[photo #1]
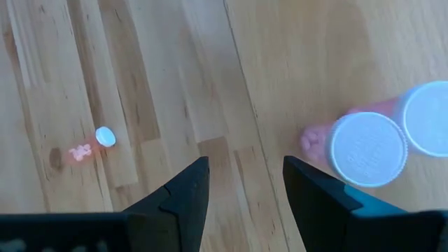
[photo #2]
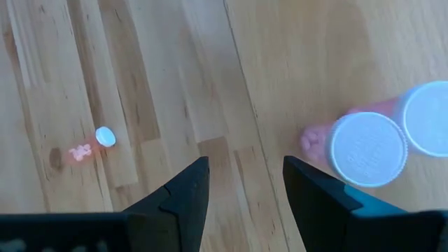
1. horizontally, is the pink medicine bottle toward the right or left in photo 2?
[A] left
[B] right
A
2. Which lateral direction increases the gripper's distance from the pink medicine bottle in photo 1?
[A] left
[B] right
B
